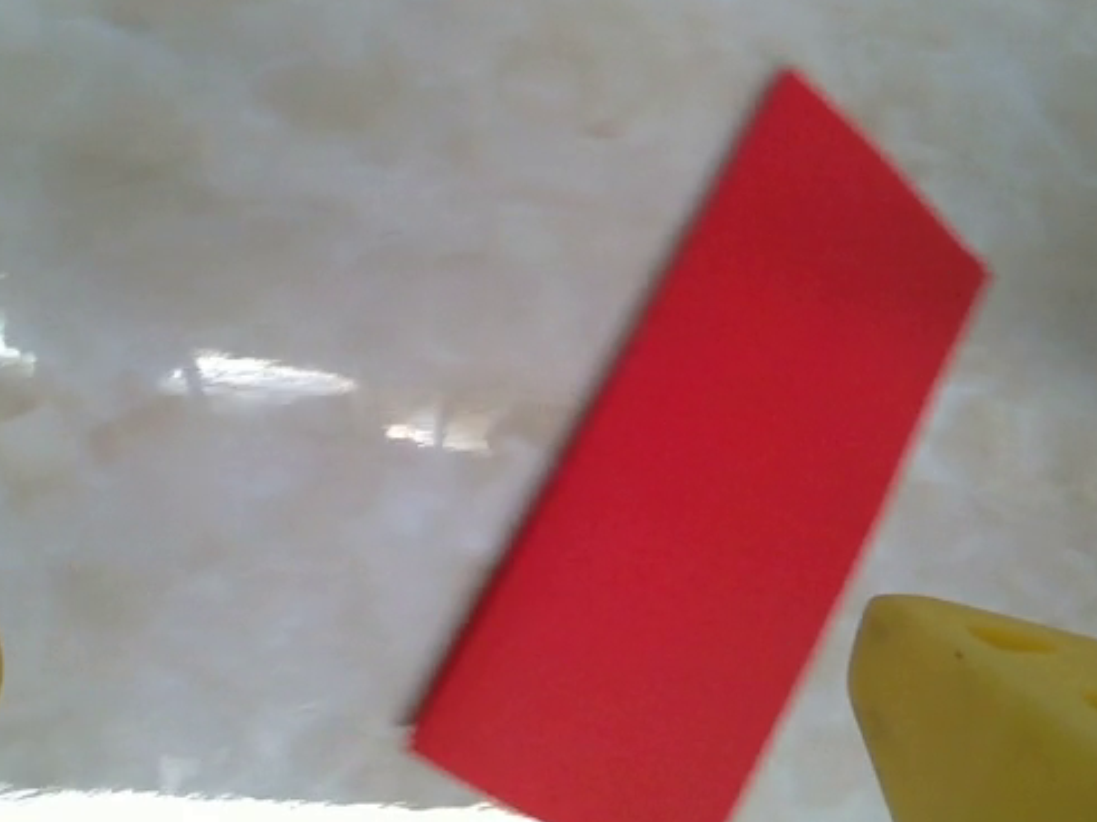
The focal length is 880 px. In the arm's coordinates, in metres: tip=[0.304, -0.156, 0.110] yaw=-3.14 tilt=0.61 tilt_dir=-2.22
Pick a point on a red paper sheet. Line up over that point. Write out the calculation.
Red paper sheet: pixel (615, 684)
Going straight down, the gripper lands at: (242, 486)
Error right in the image ≈ 0.090 m
Error up in the image ≈ -0.053 m
Image right, in the arm's axes = (cos(yaw), sin(yaw)) = (cos(-3.14), sin(-3.14)) = (-1.000, -0.002)
Image up, in the arm's axes = (-sin(yaw), cos(yaw)) = (0.002, -1.000)
Move = error right × image right + error up × image up = 0.090 × (-1.000, -0.002) + (-0.053) × (0.002, -1.000) = (-0.090, 0.053) m
Target = tip + move = (0.304, -0.156) + (-0.090, 0.053) = (0.214, -0.103) m
Length of the move = √((-0.090)² + 0.053²) = 0.104 m
Lined up before the move (within 0.02 m)? 0.104 ≥ 0.02, so no
